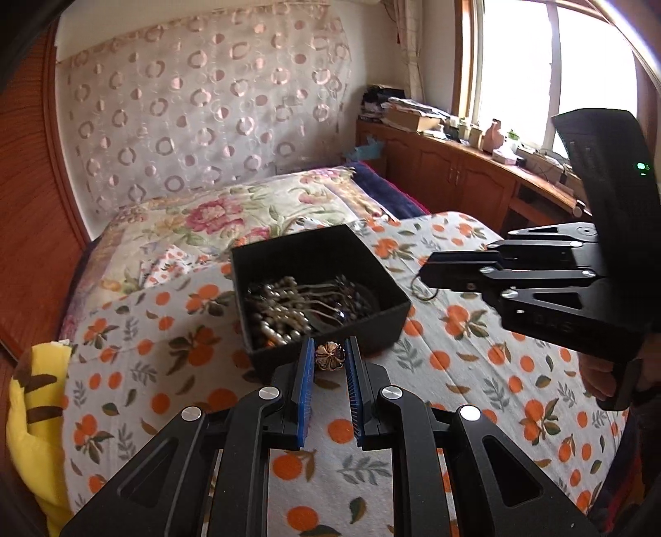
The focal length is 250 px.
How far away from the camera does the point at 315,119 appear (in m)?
1.784

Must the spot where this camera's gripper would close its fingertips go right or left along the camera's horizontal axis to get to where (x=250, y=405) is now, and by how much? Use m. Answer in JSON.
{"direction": "left", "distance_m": 0.024}

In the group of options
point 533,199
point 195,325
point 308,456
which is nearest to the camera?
point 308,456

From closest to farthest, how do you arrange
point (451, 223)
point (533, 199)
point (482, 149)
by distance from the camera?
point (451, 223), point (533, 199), point (482, 149)

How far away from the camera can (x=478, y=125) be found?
133.2 cm

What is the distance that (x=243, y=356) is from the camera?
0.215 meters

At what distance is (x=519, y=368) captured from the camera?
0.197m

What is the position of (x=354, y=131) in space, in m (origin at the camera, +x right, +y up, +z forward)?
(0.215, 1.344, 1.987)

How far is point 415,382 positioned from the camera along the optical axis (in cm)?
19.7

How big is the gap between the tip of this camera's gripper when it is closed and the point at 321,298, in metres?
0.109

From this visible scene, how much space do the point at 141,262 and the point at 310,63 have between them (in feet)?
6.069

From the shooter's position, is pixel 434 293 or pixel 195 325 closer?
pixel 195 325

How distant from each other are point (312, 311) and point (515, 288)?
0.163 meters

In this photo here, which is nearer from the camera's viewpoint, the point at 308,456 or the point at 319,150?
the point at 308,456

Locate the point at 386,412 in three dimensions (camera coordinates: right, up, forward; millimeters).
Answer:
(18, -41, 70)

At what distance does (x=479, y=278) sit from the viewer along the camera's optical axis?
124 mm

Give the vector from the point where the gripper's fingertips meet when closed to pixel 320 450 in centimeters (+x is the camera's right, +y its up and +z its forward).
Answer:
(-0.7, -8.9, 2.6)

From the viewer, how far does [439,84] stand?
142.8cm

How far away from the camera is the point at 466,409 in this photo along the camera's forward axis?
0.062 meters

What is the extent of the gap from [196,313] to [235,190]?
1.087m

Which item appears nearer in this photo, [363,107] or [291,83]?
[291,83]

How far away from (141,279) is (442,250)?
33.07 inches

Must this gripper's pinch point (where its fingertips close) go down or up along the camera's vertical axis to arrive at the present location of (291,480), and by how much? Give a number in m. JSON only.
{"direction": "down", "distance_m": 0.106}

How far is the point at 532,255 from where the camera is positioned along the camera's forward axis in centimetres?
12.8

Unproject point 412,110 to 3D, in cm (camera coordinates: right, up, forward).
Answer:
(55.5, 116.1, 137.4)

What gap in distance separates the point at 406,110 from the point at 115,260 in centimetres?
187.3

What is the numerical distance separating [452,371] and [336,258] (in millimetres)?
171
